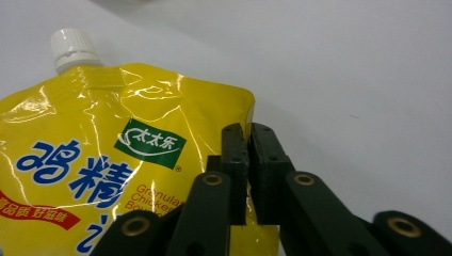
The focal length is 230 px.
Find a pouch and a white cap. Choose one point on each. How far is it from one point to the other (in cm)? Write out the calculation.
Pouch: at (107, 160), depth ≈ 10.8 cm
White cap: at (74, 48), depth ≈ 11.4 cm
Offset across the image ≈ 5.8 cm
Depth offset = 11.4 - 10.8 = 0.6 cm
Straight-line distance = √(offset across the image² + depth offset²) = √(5.8² + 0.6²) = 5.8 cm
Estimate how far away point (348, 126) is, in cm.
14.1
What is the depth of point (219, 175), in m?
0.074
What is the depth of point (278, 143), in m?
0.086
